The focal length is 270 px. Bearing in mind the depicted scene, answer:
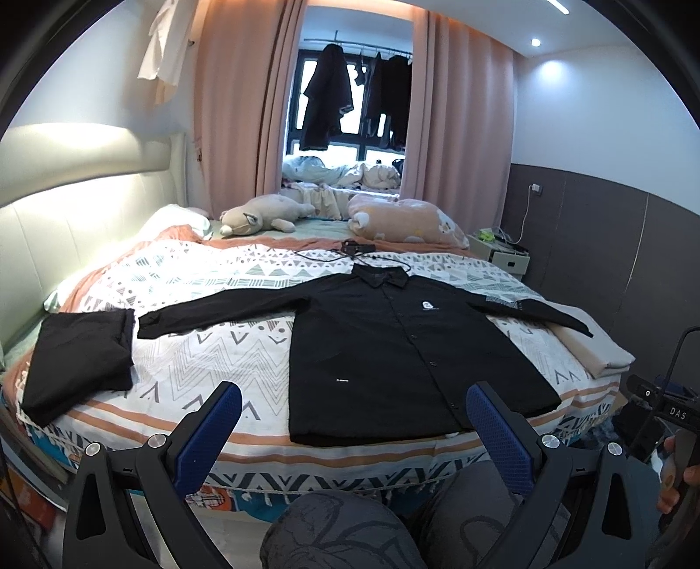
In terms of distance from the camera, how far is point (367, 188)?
2233 millimetres

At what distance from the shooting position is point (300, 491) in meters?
0.32

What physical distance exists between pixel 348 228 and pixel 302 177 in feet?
2.61

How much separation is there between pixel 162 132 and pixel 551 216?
9.045ft

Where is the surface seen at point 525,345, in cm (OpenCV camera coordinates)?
(43.9, 10.6, 57.1)

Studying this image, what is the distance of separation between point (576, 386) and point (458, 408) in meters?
0.35

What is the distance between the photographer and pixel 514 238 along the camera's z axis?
1.96 metres

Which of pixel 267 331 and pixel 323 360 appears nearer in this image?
pixel 323 360

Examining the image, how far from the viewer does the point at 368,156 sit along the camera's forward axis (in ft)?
8.39

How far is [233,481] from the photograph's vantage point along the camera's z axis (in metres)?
0.29

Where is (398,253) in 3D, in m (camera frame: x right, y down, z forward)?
(0.211, -0.219, 1.162)

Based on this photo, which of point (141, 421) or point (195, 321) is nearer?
point (141, 421)

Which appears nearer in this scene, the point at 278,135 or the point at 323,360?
the point at 323,360

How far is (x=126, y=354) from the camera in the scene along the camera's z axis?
0.34m

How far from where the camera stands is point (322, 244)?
1229mm

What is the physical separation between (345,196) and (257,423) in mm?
1796

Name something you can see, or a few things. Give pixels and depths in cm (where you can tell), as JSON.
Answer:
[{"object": "pink pillow", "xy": [407, 221], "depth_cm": 134.6}, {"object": "folded black garment", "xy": [79, 359]}, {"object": "black long-sleeved button shirt", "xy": [394, 346], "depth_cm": 51.1}, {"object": "black cable", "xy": [350, 252]}, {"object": "plush toy", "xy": [258, 215], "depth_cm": 133.1}, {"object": "patterned bed cover", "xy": [210, 363], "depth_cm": 43.1}]

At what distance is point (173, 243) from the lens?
907 mm
